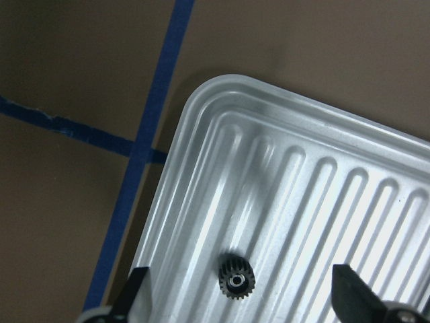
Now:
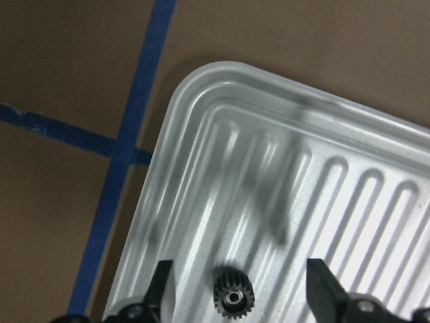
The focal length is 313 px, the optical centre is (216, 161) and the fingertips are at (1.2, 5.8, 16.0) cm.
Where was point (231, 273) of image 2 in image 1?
[234, 259]
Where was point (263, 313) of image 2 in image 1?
[262, 295]
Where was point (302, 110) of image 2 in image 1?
[297, 116]
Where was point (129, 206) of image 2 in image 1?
[144, 200]
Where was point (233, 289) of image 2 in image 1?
[236, 272]
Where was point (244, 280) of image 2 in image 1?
[246, 265]
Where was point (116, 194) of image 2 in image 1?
[134, 189]
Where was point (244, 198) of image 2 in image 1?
[247, 193]
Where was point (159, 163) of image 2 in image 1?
[173, 161]
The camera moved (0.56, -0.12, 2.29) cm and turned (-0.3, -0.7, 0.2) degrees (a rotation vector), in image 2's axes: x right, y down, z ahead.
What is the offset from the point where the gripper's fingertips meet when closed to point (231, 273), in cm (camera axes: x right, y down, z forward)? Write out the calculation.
Match in image 1: (234, 259)
Lens distortion: small
Without the rotation = (234, 259) rotated by (0.3, 0.7, -0.2) degrees = (238, 257)
Shift in y = 257 − 273 = -16 px
Pixels from centre = 257 − 161 = 96 px
Depth = (focal length × move down − pixels from centre × move ahead) ÷ shift = (313 × (-0.12) − 96 × 2.29) ÷ (-16) = (-37.56 − 219.84) ÷ (-16) = -257.4 ÷ (-16) = 16.1 cm
Right of the camera = (x − centre x) × depth ÷ focal length = (231 − 216) × 16.1 ÷ 313 = 0.8 cm
Down from the camera = (y − centre y) × depth ÷ focal length = (273 − 161) × 16.1 ÷ 313 = 5.8 cm
From the fingertips = (right, down, depth) − fingertips = (0.8, 5.8, 16.1) − (1.2, 5.8, 16.0) = (-0.4, 0.0, 0.1) cm
Between the fingers? yes
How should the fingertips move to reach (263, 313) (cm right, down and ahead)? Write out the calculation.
Match in image 1: (262, 295)
Lens distortion: small
Without the rotation = (262, 295) rotated by (0.3, 0.7, -0.2) degrees = (266, 293)
Shift in y = 293 − 313 = -20 px
Pixels from centre = 293 − 161 = 132 px
Depth = (focal length × move down − pixels from centre × move ahead) ÷ shift = (313 × (-0.12) − 132 × 2.29) ÷ (-20) = (-37.56 − 302.28) ÷ (-20) = -339.84 ÷ (-20) = 17.0 cm
Right of the camera = (x − centre x) × depth ÷ focal length = (263 − 216) × 17.0 ÷ 313 = 2.6 cm
Down from the camera = (y − centre y) × depth ÷ focal length = (313 − 161) × 17.0 ÷ 313 = 8.3 cm
From the fingertips = (right, down, depth) − fingertips = (2.6, 8.3, 17.0) − (1.2, 5.8, 16.0) = (1.4, 2.5, 1.0) cm
Between the fingers? no
